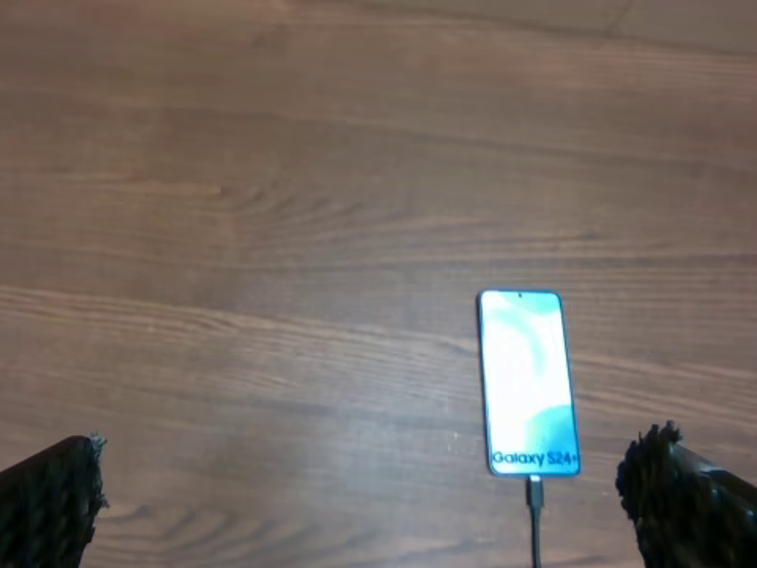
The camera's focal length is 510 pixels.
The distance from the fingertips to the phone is 0.392 m.
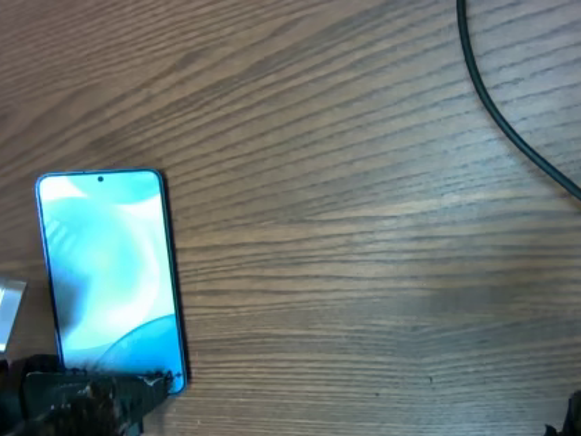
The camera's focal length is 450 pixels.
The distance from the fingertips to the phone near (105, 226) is 0.284 m.
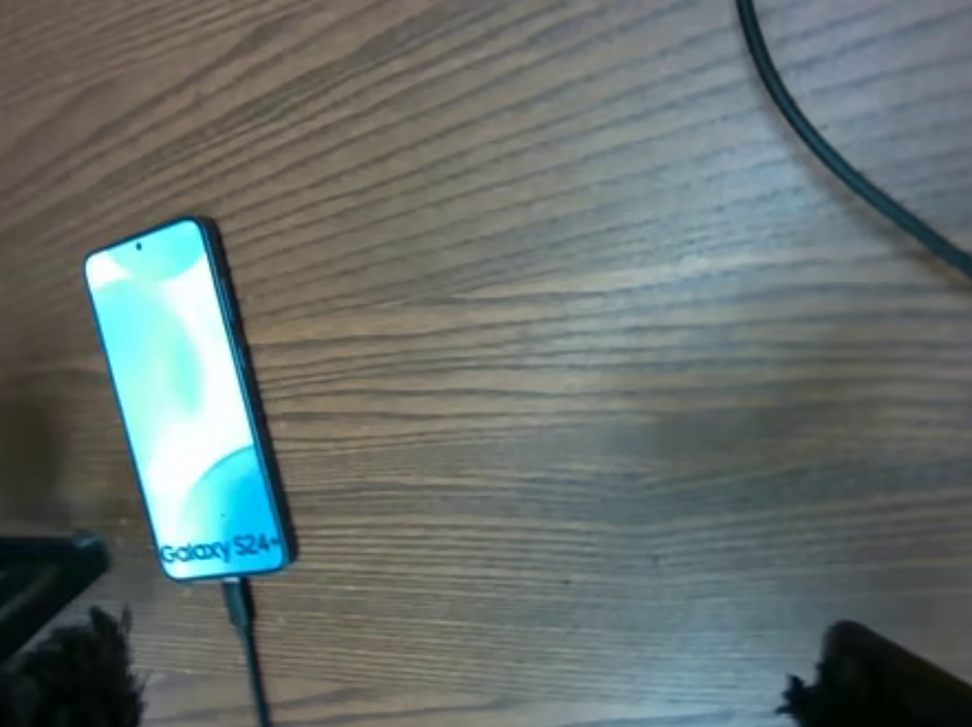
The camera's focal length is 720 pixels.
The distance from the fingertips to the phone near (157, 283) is 0.279 m.
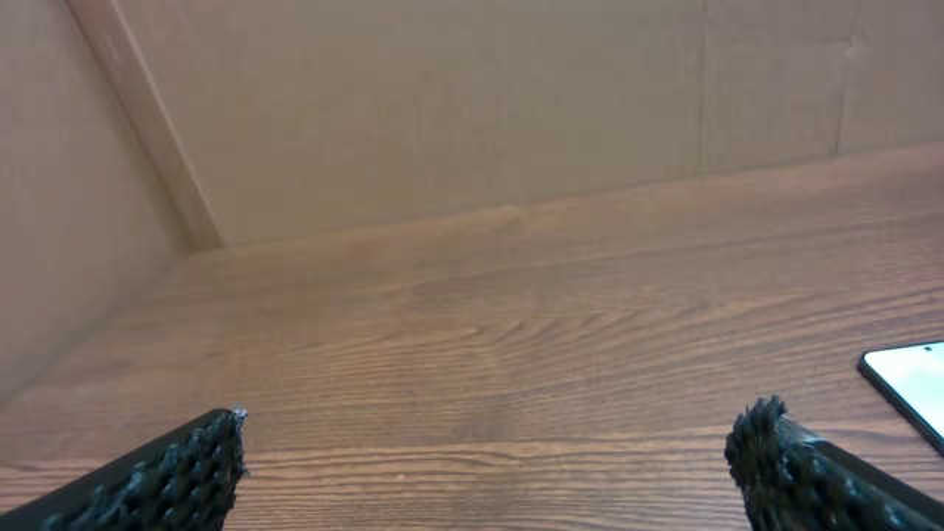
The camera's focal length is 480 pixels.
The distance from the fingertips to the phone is 0.313 m.
